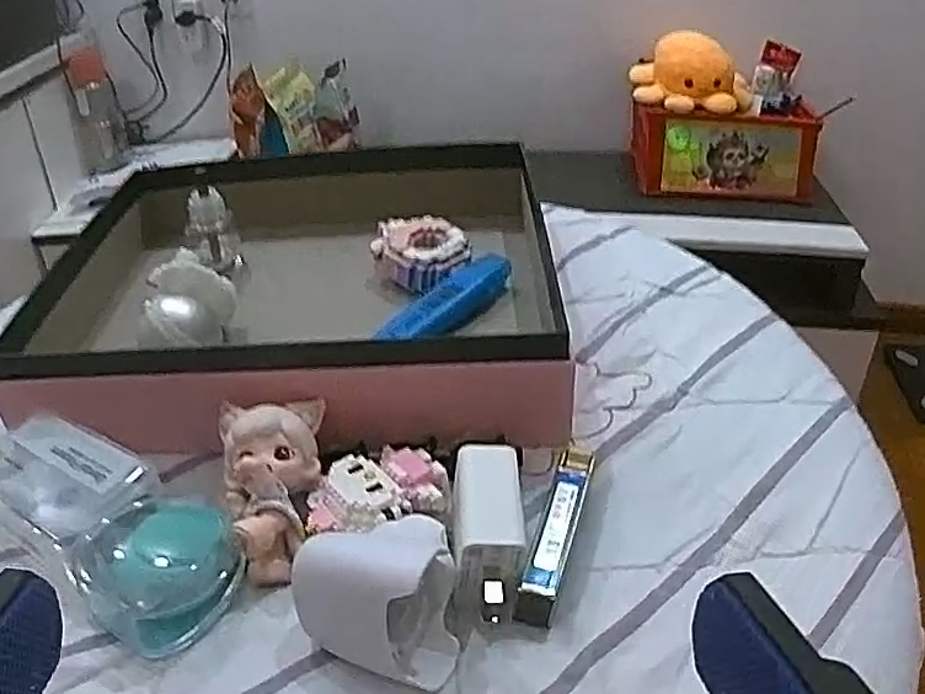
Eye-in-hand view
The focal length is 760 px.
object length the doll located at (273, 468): 7 centimetres
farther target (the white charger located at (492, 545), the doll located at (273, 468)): the doll
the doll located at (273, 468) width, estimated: 4 centimetres
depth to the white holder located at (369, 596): 23 centimetres
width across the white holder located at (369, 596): 5 centimetres
